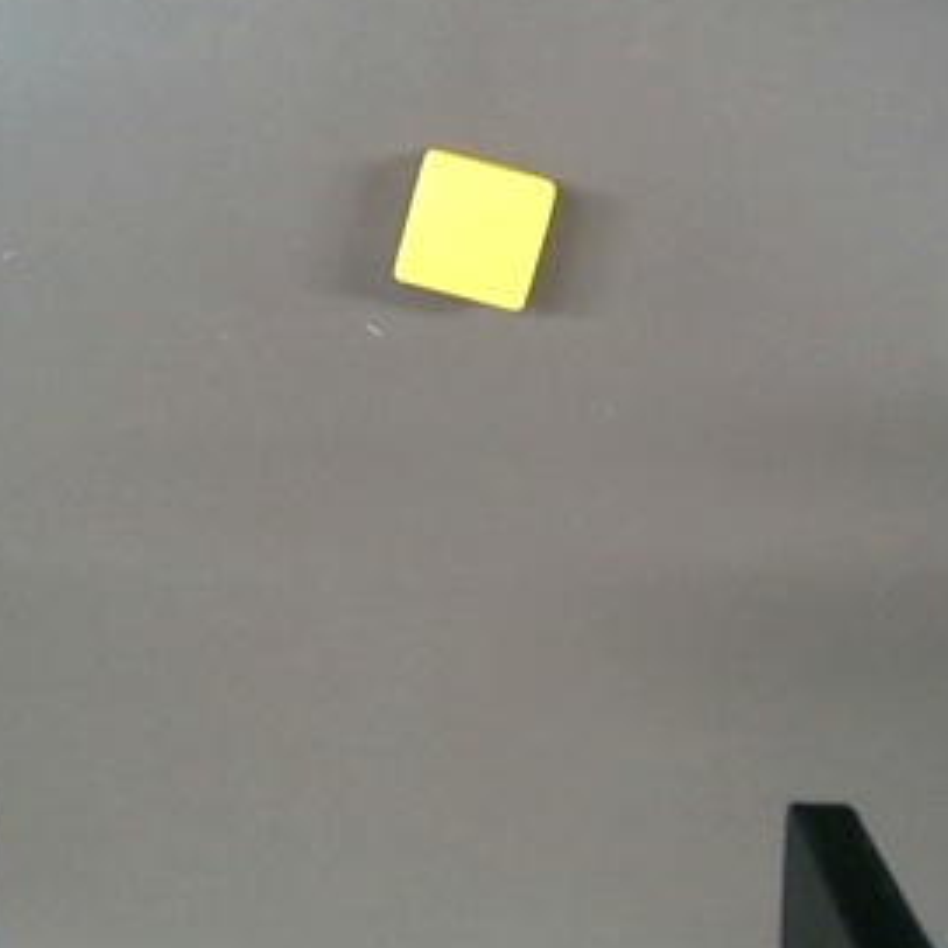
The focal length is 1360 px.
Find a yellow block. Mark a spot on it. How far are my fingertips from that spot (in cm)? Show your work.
Where the fingertips would meet: at (398, 837), depth ≈ 16.4 cm
Yellow block: at (474, 232), depth ≈ 49.7 cm
Forward = object depth - fingertip depth = 49.7 - 16.4 = 33.3 cm
Right of the fingertips ≈ 0.6 cm
Down from the fingertips ≈ -10.1 cm
Total distance = sqrt(forward^2 + right^2 + down^2) = sqrt(33.3^2 + 0.6^2 + (-10.1)^2) = 34.8 cm
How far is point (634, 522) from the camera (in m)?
0.564
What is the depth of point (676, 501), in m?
0.563
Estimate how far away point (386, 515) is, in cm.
56.4
